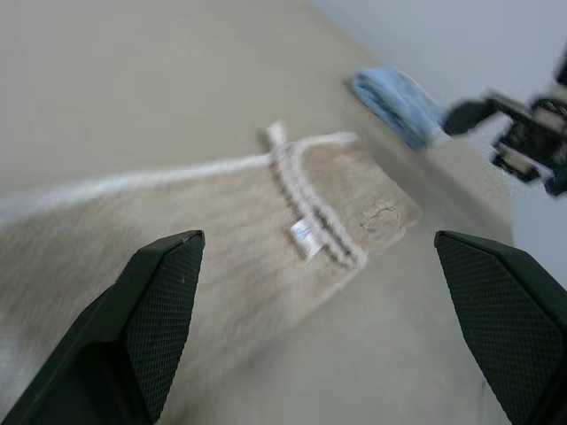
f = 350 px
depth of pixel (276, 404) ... 16 cm
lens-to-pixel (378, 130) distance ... 50 cm
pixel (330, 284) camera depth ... 23 cm
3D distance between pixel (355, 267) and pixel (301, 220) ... 5 cm
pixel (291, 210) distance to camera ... 25 cm
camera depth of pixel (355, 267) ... 25 cm
